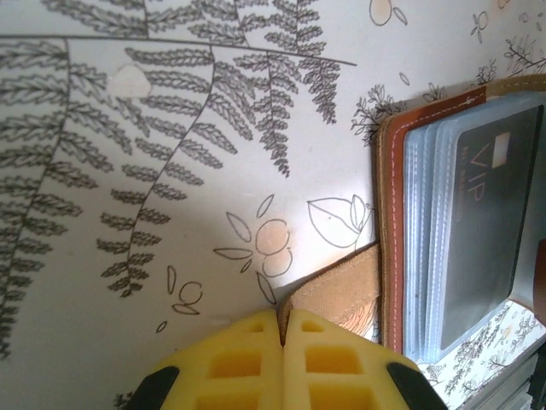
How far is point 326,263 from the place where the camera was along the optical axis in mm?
102

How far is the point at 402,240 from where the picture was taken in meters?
0.108

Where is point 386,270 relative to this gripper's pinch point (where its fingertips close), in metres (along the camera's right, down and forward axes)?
(0.036, -0.012, 0.019)

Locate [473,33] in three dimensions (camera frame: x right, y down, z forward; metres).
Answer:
(0.068, -0.059, 0.113)

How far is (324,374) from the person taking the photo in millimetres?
60

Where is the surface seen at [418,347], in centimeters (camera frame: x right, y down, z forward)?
(5.3, 5.3, 12.4)

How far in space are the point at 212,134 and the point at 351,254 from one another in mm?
61

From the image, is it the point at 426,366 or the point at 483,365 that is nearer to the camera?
the point at 426,366

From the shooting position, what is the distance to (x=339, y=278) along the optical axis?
0.344ft

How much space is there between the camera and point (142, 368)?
7.7 cm

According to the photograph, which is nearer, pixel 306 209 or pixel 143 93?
pixel 143 93

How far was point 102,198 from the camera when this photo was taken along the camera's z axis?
0.062 meters

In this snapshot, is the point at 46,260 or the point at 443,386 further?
the point at 443,386

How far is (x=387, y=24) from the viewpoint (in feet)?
0.297

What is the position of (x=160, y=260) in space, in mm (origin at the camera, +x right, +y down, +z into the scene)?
(-25, 12, 72)

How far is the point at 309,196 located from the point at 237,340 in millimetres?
41

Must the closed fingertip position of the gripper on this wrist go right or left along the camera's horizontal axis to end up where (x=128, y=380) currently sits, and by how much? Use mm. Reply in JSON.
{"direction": "left", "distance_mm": 36}

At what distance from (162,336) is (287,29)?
76 mm

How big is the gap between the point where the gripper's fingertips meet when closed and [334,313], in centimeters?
2.2

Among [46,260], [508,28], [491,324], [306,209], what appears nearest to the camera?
[46,260]

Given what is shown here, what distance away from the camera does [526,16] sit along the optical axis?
0.424ft

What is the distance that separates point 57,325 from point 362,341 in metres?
0.062

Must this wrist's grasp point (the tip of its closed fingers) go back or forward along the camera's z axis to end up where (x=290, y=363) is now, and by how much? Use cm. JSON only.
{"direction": "back", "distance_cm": 2.9}

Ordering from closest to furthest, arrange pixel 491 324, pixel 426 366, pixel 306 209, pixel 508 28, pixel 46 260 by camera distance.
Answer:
pixel 46 260, pixel 306 209, pixel 508 28, pixel 426 366, pixel 491 324

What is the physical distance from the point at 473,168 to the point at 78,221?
107 millimetres

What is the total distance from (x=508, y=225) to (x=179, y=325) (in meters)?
0.124

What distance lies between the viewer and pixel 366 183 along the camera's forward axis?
4.03 inches
